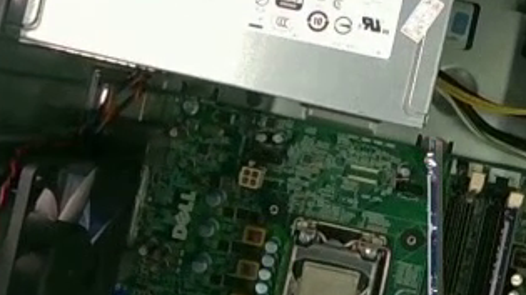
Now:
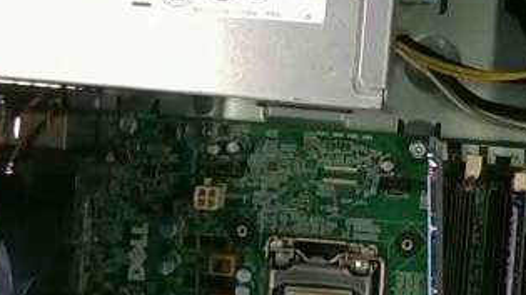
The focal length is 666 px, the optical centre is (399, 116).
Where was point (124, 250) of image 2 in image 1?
[172, 212]
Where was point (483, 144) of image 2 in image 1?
[487, 164]
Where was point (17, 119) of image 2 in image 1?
[109, 91]
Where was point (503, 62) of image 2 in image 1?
[513, 97]
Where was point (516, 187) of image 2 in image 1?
[510, 204]
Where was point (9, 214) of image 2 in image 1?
[103, 168]
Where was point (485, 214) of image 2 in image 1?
[480, 223]
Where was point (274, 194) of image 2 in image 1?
[306, 182]
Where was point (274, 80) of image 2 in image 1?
[344, 97]
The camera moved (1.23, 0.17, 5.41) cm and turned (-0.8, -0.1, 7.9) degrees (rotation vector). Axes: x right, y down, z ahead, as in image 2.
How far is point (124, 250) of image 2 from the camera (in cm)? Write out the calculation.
Match in image 1: (172, 212)
Lens distortion: small
Corrected for the turn = (172, 212) rotated by (0.8, 0.1, -7.9) degrees = (188, 233)
Parallax in x = 188 - 124 = 64 px
Pixels from centre = 188 - 399 = -211 px
Depth = (focal length · move right - pixels from centre · move ahead) / parallax = (666 · 1.23 - (-211) · 5.41) / 64 = (819.18 - (-1141.51)) / 64 = 1960.69 / 64 = 30.6 cm
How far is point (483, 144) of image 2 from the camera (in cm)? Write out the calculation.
Match in image 1: (487, 164)
Lens distortion: small
Corrected for the turn = (487, 164) rotated by (0.8, 0.1, -7.9) degrees = (493, 142)
Parallax in x = 493 - 483 = 10 px
Pixels from centre = 493 - 399 = 94 px
Depth = (focal length · move right - pixels from centre · move ahead) / parallax = (666 · 1.23 - 94 · 5.41) / 10 = (819.18 - 508.54) / 10 = 310.64 / 10 = 31.1 cm
